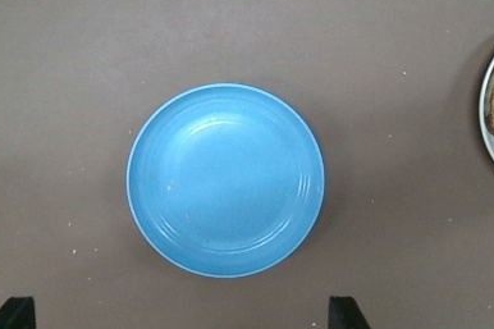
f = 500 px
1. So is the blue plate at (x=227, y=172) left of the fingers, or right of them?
right
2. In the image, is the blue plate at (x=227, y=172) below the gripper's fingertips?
no
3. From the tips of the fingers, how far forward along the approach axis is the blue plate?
~13.7 inches
